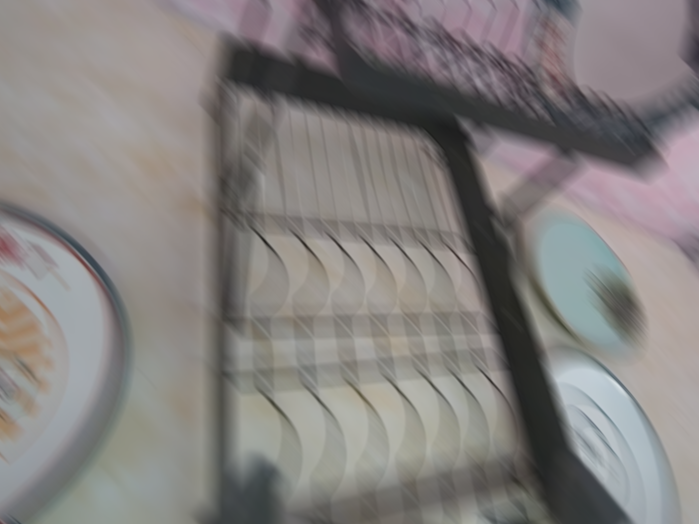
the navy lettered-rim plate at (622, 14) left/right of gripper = Right.
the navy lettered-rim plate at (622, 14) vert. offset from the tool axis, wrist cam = 2.4 in up.
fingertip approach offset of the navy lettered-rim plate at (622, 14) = 11.6 in.
